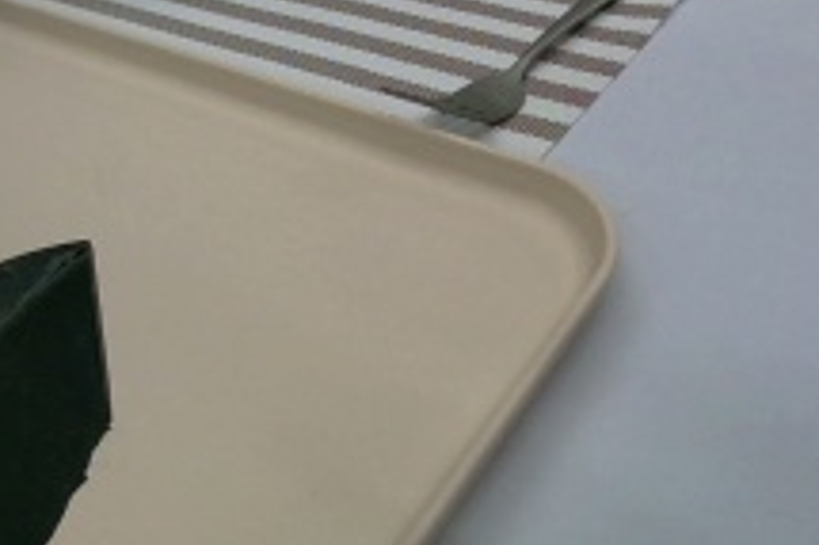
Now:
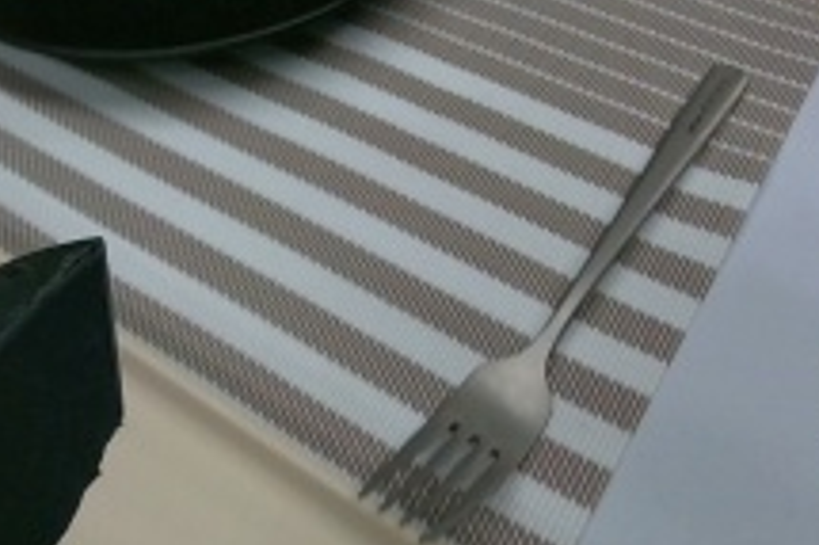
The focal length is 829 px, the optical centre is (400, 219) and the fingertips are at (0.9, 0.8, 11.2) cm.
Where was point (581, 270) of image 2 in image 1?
[541, 37]
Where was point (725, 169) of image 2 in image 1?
out of view
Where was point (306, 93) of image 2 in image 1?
out of view
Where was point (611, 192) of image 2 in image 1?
[566, 5]
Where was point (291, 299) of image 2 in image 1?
[331, 63]
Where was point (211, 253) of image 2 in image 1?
[272, 47]
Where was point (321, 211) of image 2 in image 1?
[353, 24]
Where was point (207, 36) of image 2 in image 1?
out of view
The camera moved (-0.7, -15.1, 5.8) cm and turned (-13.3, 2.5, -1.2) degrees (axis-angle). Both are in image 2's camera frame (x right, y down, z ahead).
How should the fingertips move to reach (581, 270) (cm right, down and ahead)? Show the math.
In image 1: (541, 37)
Lens distortion: small
Without the rotation = (541, 37) rotated by (13.3, -2.5, 1.2) degrees = (520, -175)
Shift in y = -175 - 270 = -445 px
Pixels from centre = -175 - 219 = -394 px
Depth = (focal length * move down - pixels from centre * move ahead) / shift = (829 * (-15.1) - (-394) * 5.8) / (-445) = (-12517.9 - (-2285.2)) / (-445) = -10232.7 / (-445) = 23.0 cm
Right of the camera = (x - centre x) * depth / focal length = (581 - 400) * 23.0 / 829 = 5.0 cm
Down from the camera = (y - centre y) * depth / focal length = (270 - 219) * 23.0 / 829 = 1.4 cm
From the fingertips = (right, down, depth) - fingertips = (5.0, 1.4, 23.0) - (0.9, 0.8, 11.2) = (4.1, 0.6, 11.8) cm
Between the fingers? no
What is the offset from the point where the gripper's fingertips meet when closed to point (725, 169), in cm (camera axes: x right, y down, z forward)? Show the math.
In image 1: out of view, so can't triangulate
Depth by eye: about 25.2 cm
Right of the camera = (x - centre x) * depth / focal length = (725 - 400) * 25.2 / 829 = 9.9 cm
Down from the camera = (y - centre y) * depth / focal length = (169 - 219) * 25.2 / 829 = -1.5 cm
From the fingertips = (right, down, depth) - fingertips = (9.9, -1.5, 25.2) - (0.9, 0.8, 11.2) = (9.0, -2.3, 14.0) cm
Between the fingers? no
